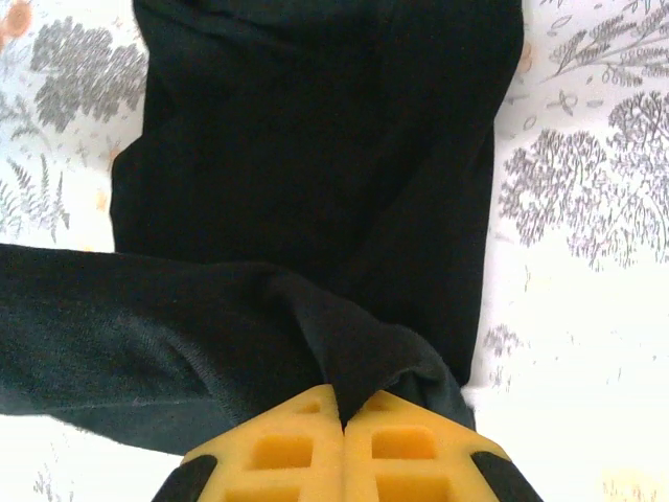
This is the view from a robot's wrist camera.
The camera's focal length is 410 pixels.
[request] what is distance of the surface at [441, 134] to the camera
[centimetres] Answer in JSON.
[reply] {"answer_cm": 21.2}
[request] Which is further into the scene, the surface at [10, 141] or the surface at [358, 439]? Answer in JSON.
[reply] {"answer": "surface at [10, 141]"}
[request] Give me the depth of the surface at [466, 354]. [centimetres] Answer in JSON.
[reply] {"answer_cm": 21.5}
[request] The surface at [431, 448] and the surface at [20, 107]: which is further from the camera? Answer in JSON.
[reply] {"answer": "surface at [20, 107]"}
